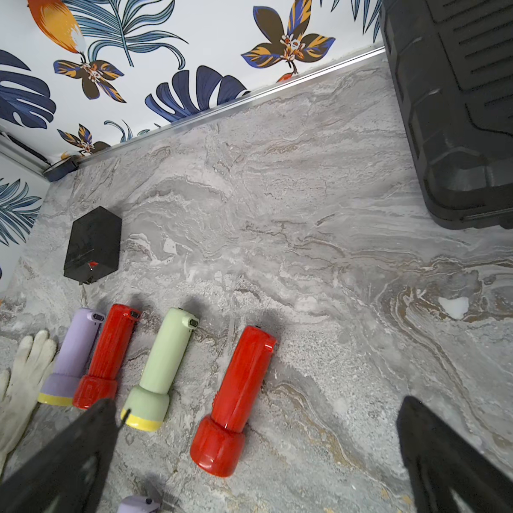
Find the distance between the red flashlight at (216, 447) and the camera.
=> 25.1 centimeters
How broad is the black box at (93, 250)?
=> 8.1 centimeters
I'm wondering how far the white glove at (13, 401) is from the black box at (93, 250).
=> 26.4 centimeters
